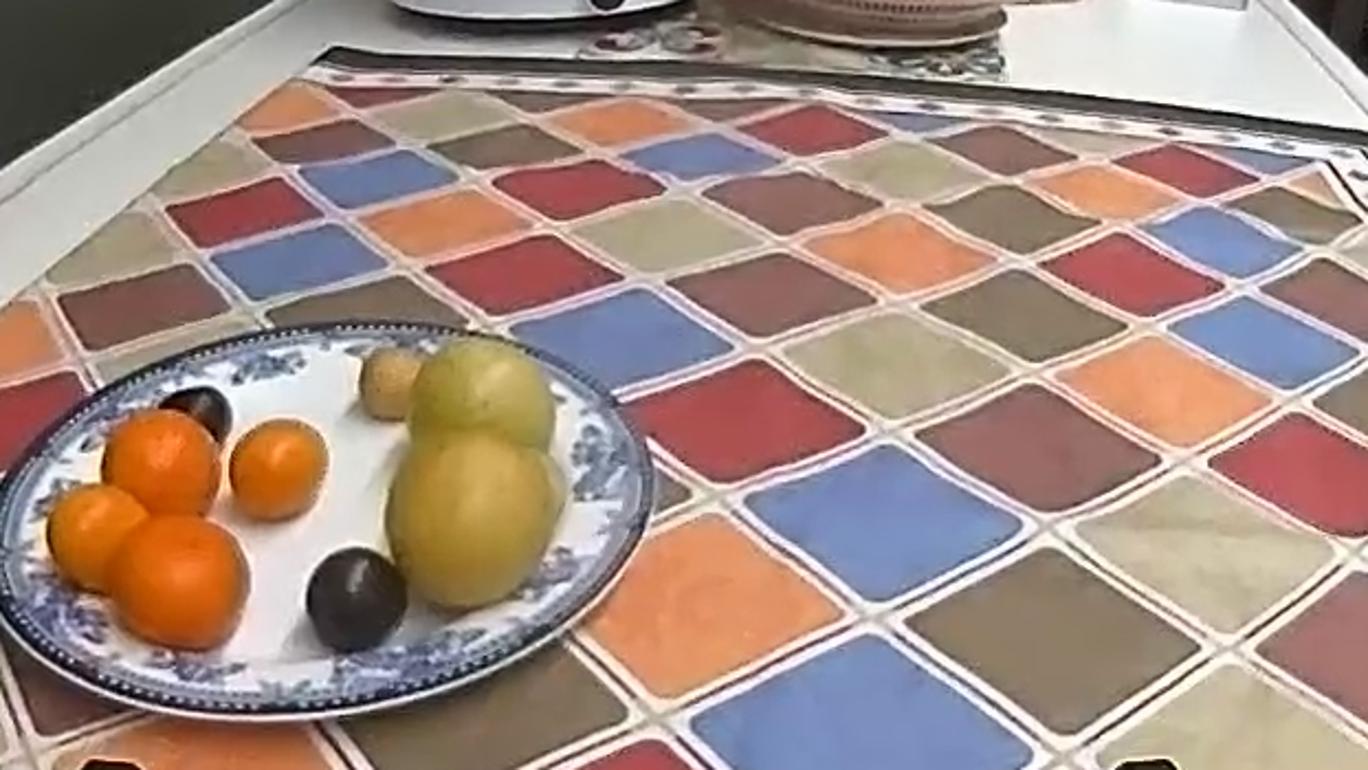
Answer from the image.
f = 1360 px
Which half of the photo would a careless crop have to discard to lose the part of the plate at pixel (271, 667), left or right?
left
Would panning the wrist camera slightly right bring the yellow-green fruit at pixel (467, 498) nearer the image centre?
no
